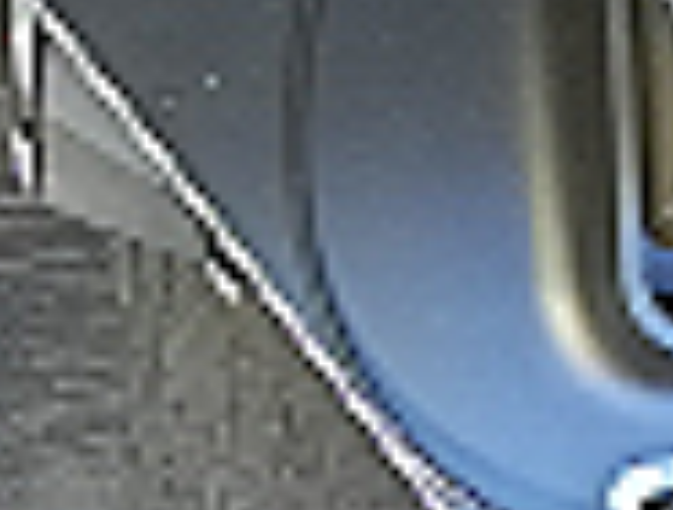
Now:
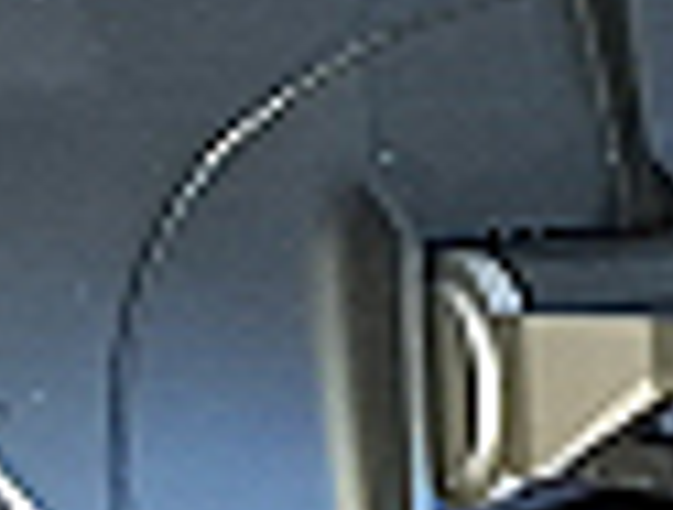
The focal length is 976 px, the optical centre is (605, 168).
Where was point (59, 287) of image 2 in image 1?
out of view
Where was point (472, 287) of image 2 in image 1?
out of view
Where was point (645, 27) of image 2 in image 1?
out of view
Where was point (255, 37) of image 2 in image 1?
out of view
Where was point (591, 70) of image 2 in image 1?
out of view
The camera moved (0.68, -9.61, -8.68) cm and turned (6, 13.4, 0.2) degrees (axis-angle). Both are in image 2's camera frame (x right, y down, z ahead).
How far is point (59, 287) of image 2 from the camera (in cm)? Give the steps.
Match in image 1: out of view, so can't triangulate
Depth by eye ≈ 45.3 cm
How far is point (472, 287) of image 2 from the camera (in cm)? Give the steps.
Match in image 1: out of view, so can't triangulate
Depth by eye ≈ 48.4 cm
